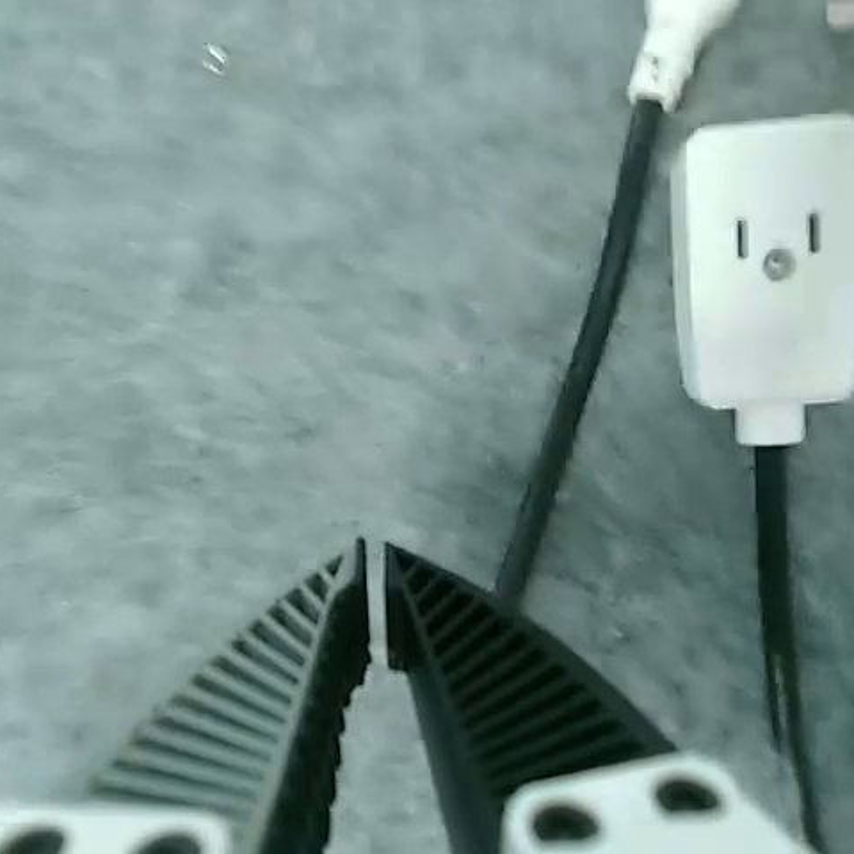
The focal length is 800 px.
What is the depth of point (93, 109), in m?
0.177
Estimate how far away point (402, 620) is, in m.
0.113
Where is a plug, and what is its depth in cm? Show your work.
Position in the image: (769, 194)
Edges: (766, 122), (776, 444)
Apparent span = sqrt((776 - 766)^2 + (444 - 122)^2) = 322 px
True span: about 5.6 cm
Distance = focal length * true span / apparent span = 800 * 5.6 / 322 = 13.9 cm
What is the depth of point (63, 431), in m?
0.169
